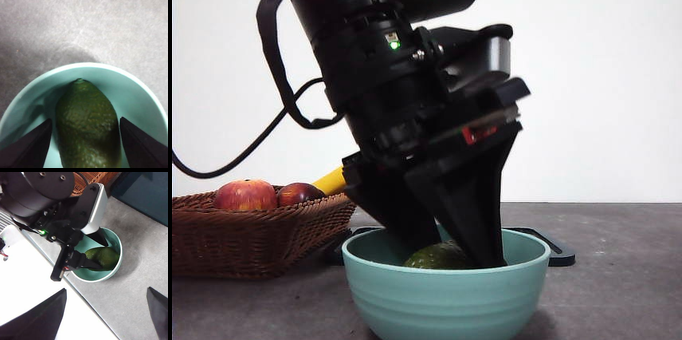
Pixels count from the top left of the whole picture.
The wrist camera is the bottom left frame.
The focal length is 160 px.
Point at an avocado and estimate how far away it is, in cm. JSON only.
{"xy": [102, 258], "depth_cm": 32.1}
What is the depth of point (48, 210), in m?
0.216
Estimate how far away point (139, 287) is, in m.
0.332
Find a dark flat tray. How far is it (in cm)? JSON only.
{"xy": [167, 201], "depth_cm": 37.2}
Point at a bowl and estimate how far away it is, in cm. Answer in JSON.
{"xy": [116, 242], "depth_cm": 33.4}
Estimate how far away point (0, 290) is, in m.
0.453
